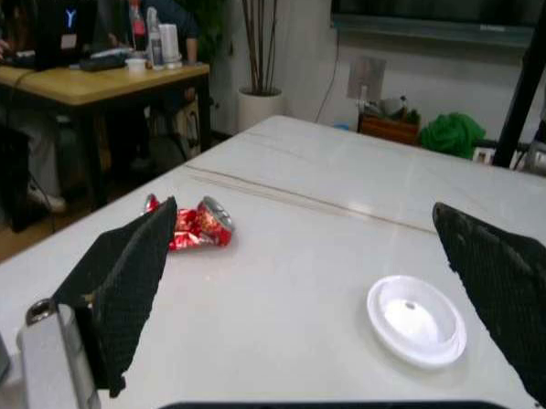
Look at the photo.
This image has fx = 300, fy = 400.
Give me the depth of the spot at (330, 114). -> 240.6 cm.
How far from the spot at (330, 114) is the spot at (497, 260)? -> 241.8 cm.
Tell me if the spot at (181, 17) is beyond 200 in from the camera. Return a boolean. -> False
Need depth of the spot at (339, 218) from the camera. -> 47.3 cm.
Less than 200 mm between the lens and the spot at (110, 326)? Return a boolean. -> True
